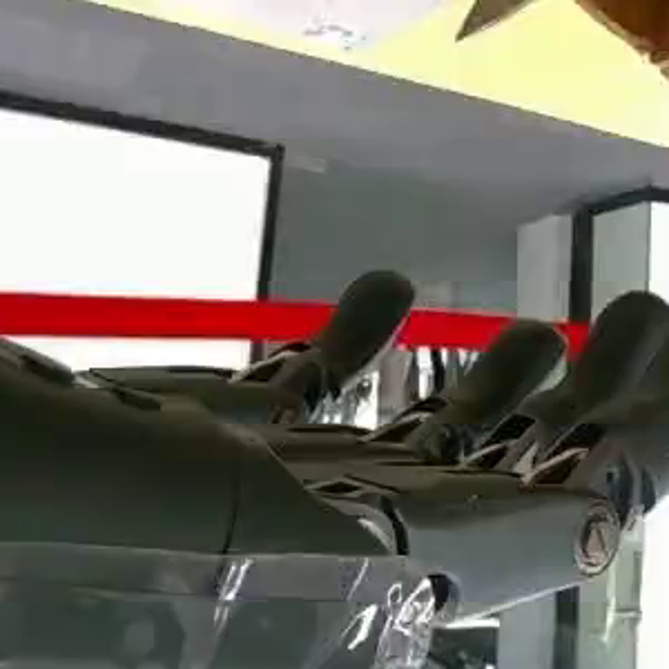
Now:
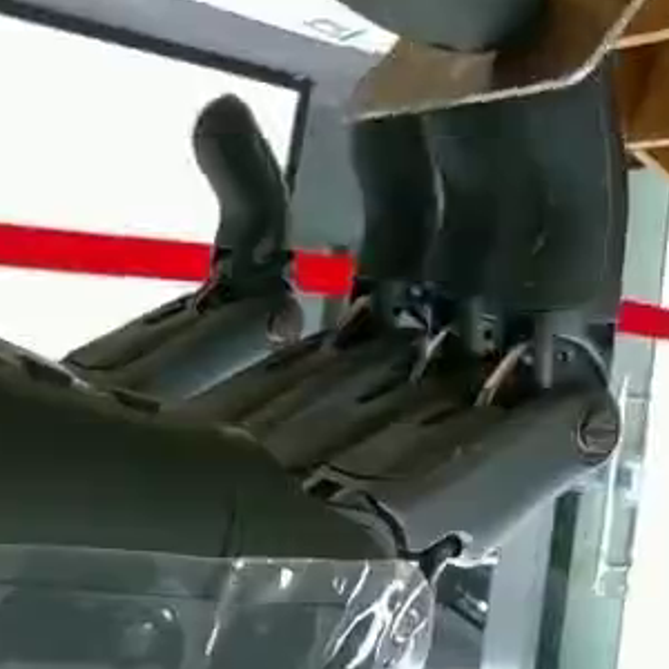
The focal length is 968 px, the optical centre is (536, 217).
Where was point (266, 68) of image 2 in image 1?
[247, 138]
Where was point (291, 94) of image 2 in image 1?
[263, 164]
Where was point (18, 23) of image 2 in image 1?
out of view
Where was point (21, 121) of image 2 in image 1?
out of view
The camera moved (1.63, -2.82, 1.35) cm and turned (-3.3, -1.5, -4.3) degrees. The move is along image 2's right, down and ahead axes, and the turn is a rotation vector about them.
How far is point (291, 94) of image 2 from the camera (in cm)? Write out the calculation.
In image 1: (263, 164)
Lens distortion: small
Without the rotation = (263, 164) rotated by (3.3, 1.5, 4.3) degrees = (296, 89)
Parallax in x = 296 − 291 = 5 px, too small to triangulate
Depth ≈ 355.2 cm
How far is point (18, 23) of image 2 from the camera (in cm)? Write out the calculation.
In image 1: out of view, so can't triangulate
Depth ≈ 313.1 cm
